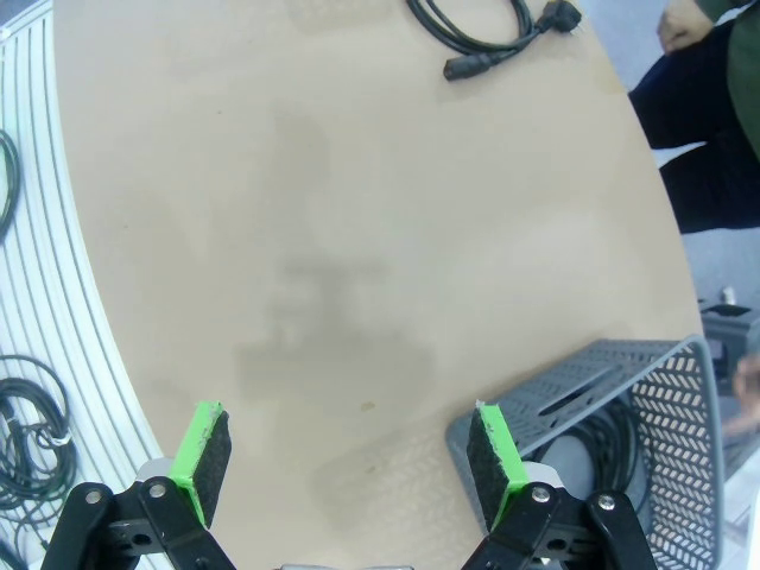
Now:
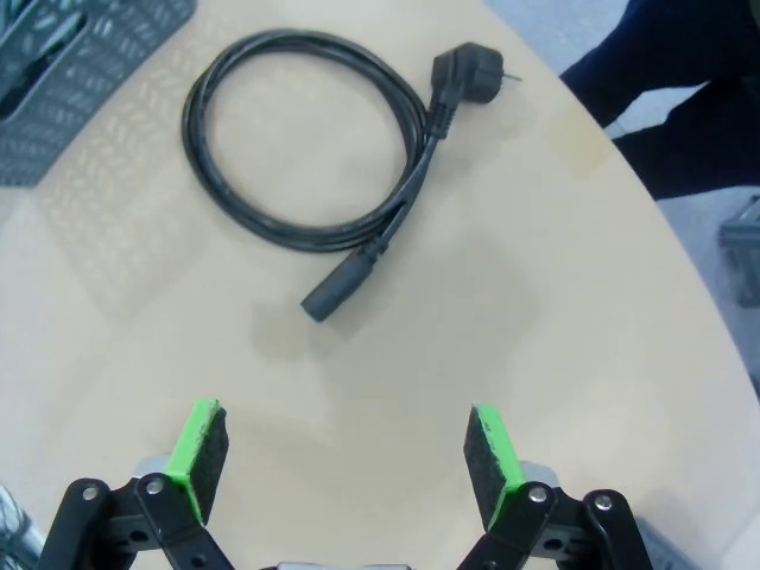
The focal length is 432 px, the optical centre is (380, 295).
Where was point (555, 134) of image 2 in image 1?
[594, 67]
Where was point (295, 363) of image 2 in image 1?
[421, 97]
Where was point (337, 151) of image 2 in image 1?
[483, 16]
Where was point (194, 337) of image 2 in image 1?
[359, 57]
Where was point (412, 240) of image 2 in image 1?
[510, 71]
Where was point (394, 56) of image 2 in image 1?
out of view
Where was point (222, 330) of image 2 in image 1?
[381, 61]
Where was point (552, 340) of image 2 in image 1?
[572, 161]
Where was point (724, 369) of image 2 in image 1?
[674, 255]
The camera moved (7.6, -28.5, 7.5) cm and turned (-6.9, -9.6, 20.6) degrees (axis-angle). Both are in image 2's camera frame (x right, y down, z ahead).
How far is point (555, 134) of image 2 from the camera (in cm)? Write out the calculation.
Same point in image 1: (594, 67)
Lens distortion: too large to triangulate
Depth ≈ 25.7 cm
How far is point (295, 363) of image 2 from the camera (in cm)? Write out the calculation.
Same point in image 1: (421, 97)
Lens distortion: too large to triangulate
Depth ≈ 27.0 cm
